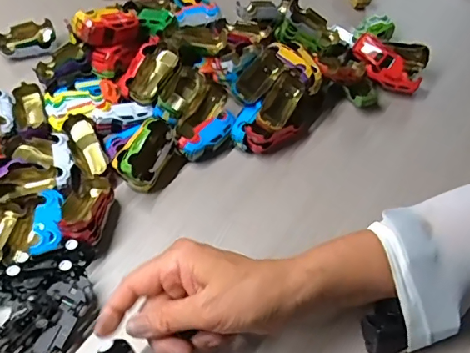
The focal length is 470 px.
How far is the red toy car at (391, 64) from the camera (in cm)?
51.7
